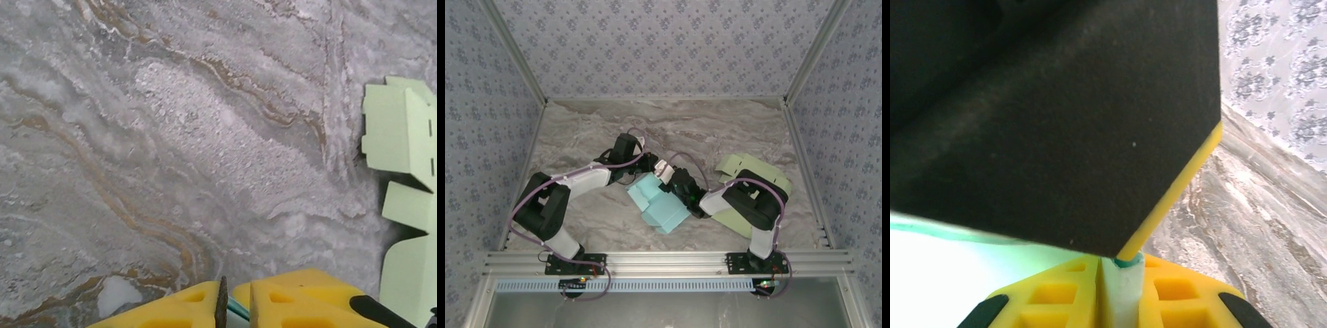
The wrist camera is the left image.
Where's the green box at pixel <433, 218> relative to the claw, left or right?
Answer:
Right
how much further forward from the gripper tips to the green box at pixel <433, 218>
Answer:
195 mm
